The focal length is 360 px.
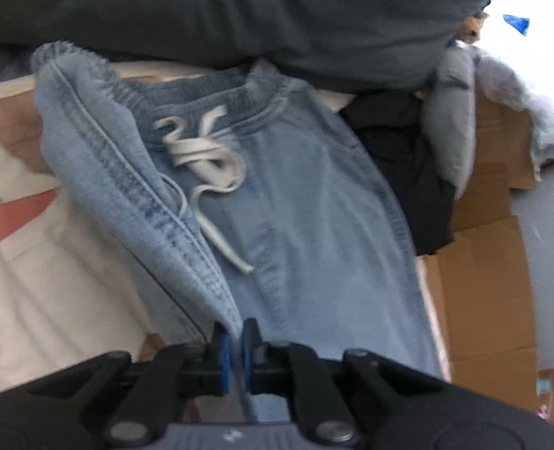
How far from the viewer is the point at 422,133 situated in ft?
1.837

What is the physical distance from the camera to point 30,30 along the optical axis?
23.0 centimetres

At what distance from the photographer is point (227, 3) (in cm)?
30.3

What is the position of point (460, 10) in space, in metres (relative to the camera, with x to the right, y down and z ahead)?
(0.276, -0.308, 0.394)

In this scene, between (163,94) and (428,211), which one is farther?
(428,211)

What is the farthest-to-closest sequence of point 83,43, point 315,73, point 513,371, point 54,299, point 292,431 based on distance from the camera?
point 513,371, point 315,73, point 83,43, point 54,299, point 292,431

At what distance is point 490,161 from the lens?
65.4 cm

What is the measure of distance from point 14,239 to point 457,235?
2.669 feet

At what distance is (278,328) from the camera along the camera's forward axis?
35.5cm

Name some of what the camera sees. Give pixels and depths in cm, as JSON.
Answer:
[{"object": "cream patterned bedspread", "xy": [12, 270], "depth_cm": 20.7}, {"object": "white drawstring", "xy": [207, 166], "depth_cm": 32.8}]

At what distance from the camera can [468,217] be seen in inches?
28.46

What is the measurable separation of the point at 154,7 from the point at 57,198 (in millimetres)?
198

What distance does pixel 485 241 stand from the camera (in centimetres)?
69.5

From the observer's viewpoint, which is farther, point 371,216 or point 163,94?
point 371,216

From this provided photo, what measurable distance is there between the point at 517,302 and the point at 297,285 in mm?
579

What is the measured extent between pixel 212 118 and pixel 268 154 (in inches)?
3.63

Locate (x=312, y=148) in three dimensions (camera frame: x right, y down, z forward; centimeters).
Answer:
(4.8, -10.2, 46.8)

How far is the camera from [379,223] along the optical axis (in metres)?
0.473
